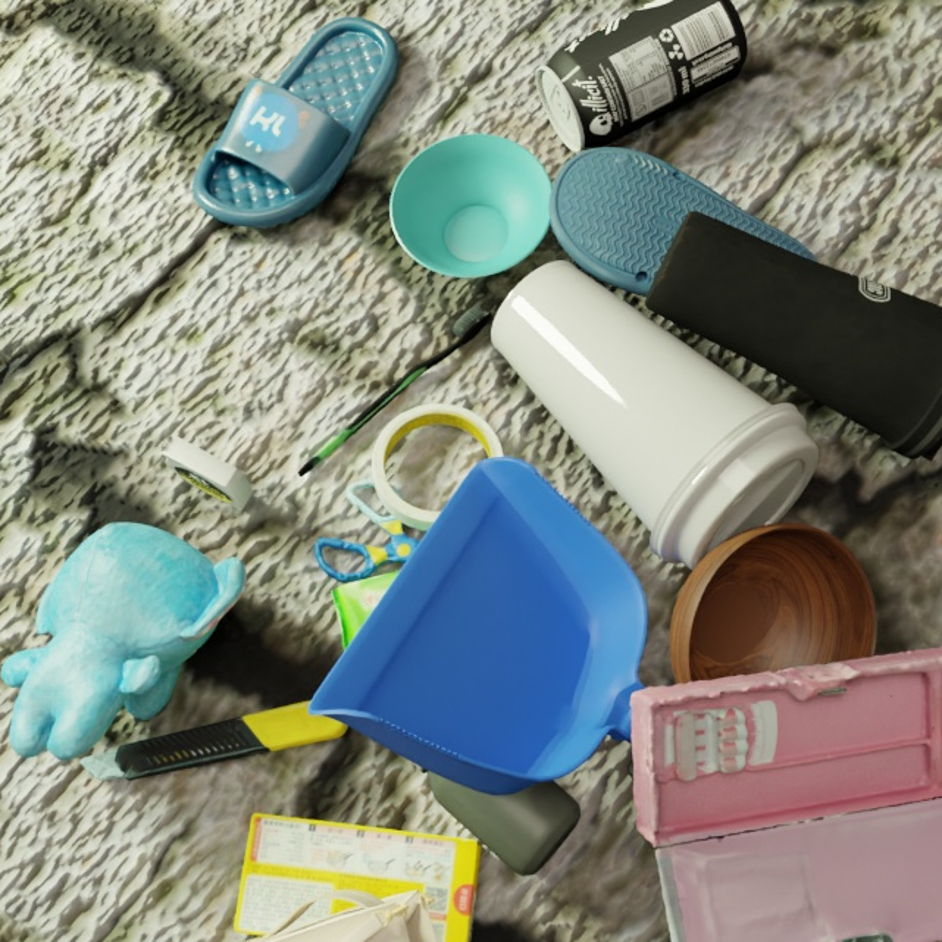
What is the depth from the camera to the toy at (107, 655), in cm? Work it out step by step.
Opposite edges: (174, 535), (23, 757)
Physical size across the line of sight ≈ 18.0 cm
Size in the image = √((174 − 23)² + (757 − 535)²) = 268 px
Focal length ≈ 1350 px
Distance = focal length × physical size / size in the image = 1350 × 18.0 / 268 = 90.7 cm
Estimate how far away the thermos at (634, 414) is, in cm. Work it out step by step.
Opposite edges: (550, 262), (760, 525)
Physical size across the line of sight ≈ 23.0 cm
Size in the image = √((760 − 550)² + (525 − 262)²) = 337 px
Distance = focal length × physical size / size in the image = 1350 × 23.0 / 337 = 92.1 cm
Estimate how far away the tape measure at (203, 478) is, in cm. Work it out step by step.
Opposite edges: (164, 450), (252, 497)
Physical size across the line of sight ≈ 7.1 cm
Size in the image = √((252 − 164)² + (497 − 450)²) = 100 px
Distance = focal length × physical size / size in the image = 1350 × 7.1 / 100 = 95.8 cm
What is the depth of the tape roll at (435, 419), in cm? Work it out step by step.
Opposite edges: (480, 414), (385, 510)
Physical size across the line of sight ≈ 9.6 cm
Size in the image = √((480 − 385)² + (510 − 414)²) = 135 px
Distance = focal length × physical size / size in the image = 1350 × 9.6 / 135 = 96.0 cm
